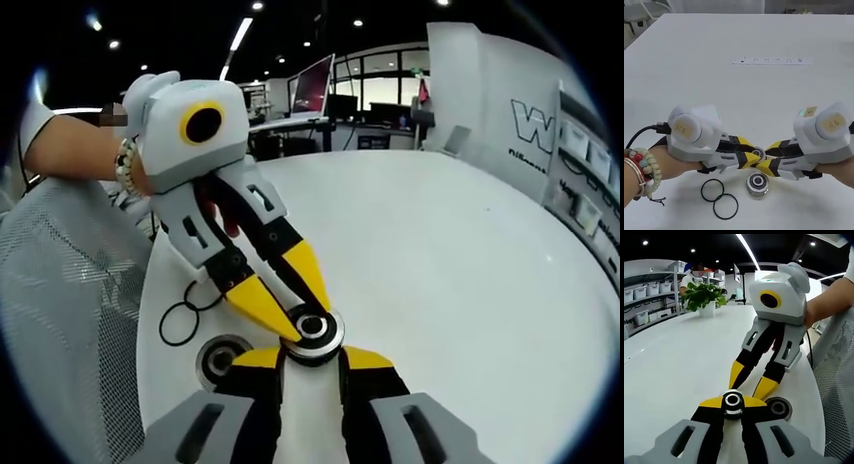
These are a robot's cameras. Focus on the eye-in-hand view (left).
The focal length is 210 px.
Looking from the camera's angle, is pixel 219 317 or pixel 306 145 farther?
pixel 306 145

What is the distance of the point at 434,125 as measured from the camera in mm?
1695

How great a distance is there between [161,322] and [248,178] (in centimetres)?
14.5

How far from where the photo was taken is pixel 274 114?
412.9 centimetres

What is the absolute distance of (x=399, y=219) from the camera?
266 mm

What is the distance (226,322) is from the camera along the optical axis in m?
0.14

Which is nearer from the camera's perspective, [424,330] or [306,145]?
[424,330]

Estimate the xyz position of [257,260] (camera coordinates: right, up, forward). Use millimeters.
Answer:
(-55, -13, 203)

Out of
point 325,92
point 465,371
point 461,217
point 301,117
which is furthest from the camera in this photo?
point 301,117

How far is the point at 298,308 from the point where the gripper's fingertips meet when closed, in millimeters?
26

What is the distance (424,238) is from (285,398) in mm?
229

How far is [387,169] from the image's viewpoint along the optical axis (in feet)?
1.55

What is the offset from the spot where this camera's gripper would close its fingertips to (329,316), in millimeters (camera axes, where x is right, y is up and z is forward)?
(8, 17, 3)

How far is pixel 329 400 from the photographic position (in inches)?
3.88

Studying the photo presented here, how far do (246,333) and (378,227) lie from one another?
19.5 centimetres

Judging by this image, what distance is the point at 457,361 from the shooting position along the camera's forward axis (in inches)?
4.19

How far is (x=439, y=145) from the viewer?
1734 mm

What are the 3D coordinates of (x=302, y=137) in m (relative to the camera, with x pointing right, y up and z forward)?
(-0.116, 1.358, 2.264)

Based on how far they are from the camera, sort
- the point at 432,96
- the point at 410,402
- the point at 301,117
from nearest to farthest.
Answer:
the point at 410,402, the point at 301,117, the point at 432,96

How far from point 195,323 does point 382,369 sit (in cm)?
14.0

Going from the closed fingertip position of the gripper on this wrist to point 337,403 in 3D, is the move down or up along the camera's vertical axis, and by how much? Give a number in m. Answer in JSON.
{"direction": "down", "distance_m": 0.033}

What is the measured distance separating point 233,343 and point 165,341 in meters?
0.07

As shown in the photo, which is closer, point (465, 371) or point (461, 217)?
point (465, 371)

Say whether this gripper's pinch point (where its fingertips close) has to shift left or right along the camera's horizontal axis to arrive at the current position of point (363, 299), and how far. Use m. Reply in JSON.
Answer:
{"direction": "right", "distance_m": 0.038}

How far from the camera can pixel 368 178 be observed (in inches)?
16.04

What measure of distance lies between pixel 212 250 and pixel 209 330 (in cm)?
7.4

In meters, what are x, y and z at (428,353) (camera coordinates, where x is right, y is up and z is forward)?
(0.085, -0.077, 0.116)
